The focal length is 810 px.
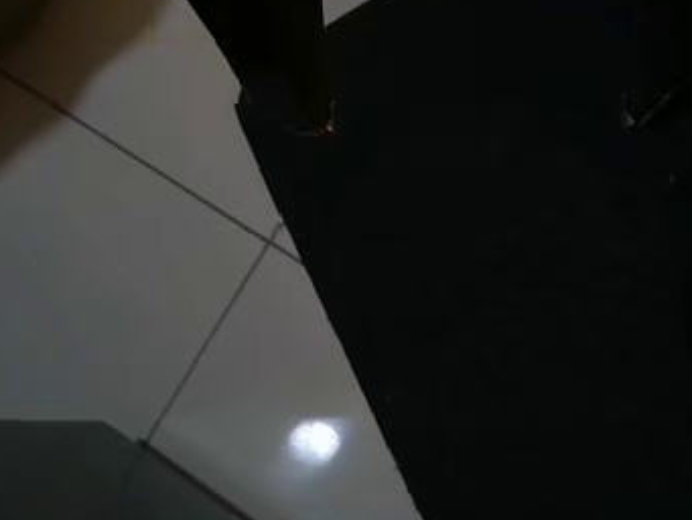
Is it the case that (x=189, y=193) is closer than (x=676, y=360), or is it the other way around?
(x=676, y=360)

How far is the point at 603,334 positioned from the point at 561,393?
0.180 feet

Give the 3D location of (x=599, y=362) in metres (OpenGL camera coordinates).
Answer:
(0.192, -0.077, -0.599)

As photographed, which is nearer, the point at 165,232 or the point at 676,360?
the point at 676,360

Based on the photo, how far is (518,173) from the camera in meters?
0.633

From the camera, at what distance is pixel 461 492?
616mm

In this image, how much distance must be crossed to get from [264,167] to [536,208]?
0.776 ft

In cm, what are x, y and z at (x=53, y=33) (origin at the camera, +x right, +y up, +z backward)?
(-28.9, 22.6, -81.2)

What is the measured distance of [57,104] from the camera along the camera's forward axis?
0.803m

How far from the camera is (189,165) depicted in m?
0.734

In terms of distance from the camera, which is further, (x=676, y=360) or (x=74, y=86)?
(x=74, y=86)

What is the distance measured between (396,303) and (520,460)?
0.153m

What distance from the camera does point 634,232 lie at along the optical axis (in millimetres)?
602

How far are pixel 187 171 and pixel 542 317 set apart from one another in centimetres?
34.0

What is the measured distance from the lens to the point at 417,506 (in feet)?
2.050

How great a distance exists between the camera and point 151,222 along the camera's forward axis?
0.739 meters

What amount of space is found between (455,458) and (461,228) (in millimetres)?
178

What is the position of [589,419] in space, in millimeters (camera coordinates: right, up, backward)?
(183, -119, -597)

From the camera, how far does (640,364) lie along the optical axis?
59.2 cm

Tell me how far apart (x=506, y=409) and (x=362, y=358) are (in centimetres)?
12.0

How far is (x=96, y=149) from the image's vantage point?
2.555ft
